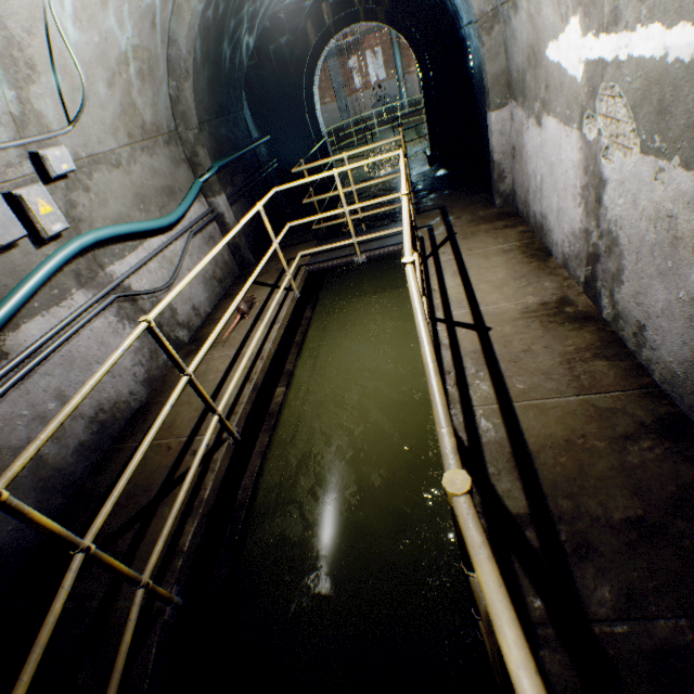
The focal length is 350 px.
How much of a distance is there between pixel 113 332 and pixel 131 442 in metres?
1.19

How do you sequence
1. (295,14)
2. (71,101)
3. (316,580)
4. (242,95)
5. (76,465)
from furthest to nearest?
(295,14) → (242,95) → (71,101) → (76,465) → (316,580)

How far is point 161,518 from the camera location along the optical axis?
8.42 feet

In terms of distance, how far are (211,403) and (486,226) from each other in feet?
13.9

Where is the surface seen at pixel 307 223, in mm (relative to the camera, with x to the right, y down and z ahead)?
(-852, -2650, 7473)

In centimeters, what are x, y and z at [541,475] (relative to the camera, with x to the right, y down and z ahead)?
(114, 75, 203)

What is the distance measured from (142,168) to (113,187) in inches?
24.9

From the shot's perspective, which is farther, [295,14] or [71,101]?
[295,14]

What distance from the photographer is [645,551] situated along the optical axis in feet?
5.33

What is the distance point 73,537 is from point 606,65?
3.96 meters

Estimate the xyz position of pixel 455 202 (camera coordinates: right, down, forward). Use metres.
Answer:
(1.85, -2.46, 5.91)

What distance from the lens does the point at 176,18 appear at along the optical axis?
422 centimetres

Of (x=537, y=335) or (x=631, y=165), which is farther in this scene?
(x=537, y=335)

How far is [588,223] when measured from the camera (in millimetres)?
2842

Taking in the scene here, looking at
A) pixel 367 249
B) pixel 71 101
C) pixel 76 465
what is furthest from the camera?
pixel 367 249

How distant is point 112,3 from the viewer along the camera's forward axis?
335 centimetres

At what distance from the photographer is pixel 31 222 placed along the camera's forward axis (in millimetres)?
2912

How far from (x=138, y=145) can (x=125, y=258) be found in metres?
1.50

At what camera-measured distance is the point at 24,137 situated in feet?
9.58

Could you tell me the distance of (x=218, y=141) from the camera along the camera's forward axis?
6.15 metres

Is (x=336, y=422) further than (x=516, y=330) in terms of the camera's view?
Yes

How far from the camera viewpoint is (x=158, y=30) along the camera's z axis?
414 centimetres

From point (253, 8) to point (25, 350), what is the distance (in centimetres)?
683
